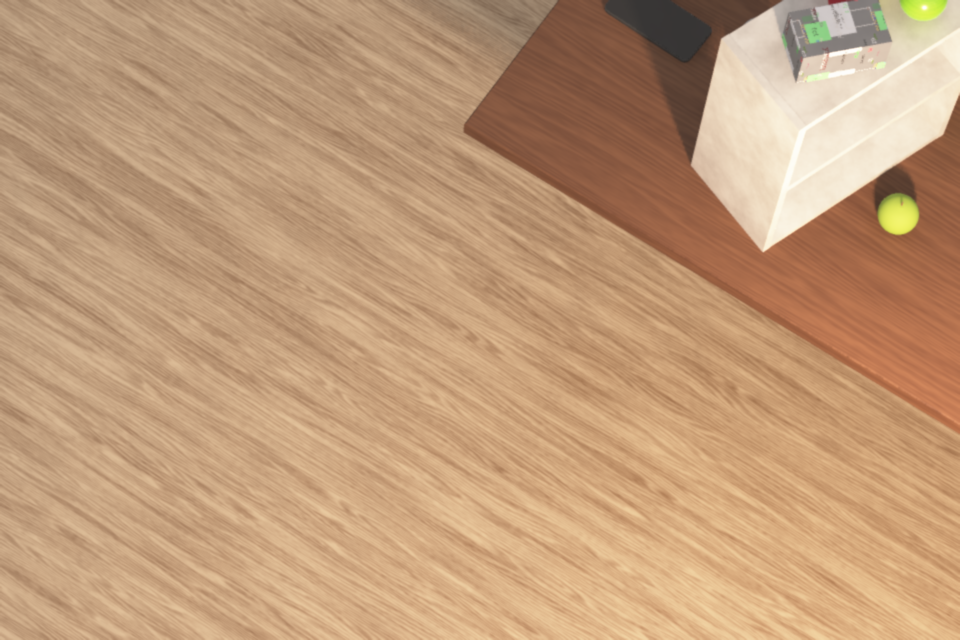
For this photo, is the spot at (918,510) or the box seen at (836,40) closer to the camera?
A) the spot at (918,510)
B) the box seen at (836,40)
B

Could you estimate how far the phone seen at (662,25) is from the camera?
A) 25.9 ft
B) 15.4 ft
B

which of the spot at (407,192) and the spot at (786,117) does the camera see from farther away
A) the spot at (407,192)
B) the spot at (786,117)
A

